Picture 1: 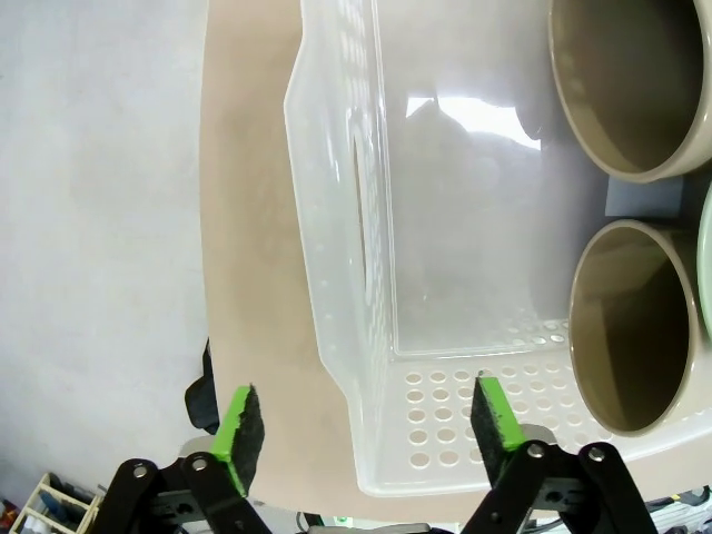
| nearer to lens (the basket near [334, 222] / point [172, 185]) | The basket near [334, 222]. |
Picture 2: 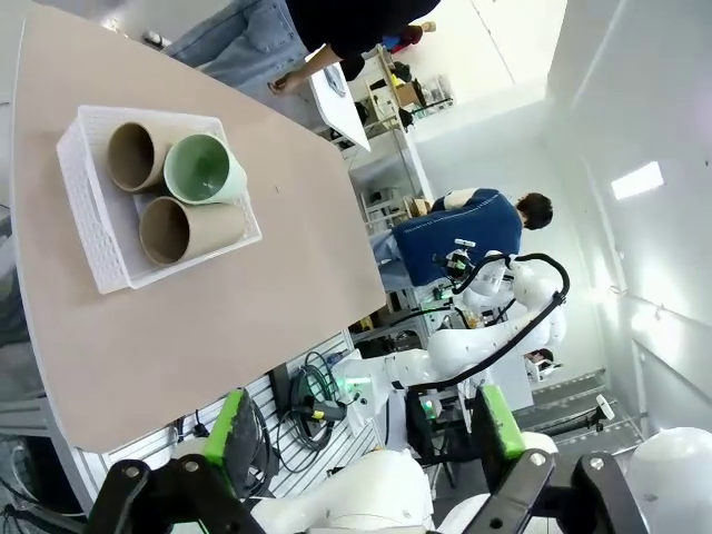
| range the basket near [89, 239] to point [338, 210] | 855 mm. |
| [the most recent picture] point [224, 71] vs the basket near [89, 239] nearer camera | The basket near [89, 239]. |
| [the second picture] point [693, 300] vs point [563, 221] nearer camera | Point [693, 300]. |
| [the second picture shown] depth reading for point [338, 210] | 1192 mm. |
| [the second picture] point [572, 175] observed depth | 4482 mm. |
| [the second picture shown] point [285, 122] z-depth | 1008 mm. |
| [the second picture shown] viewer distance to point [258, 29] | 1128 mm. |
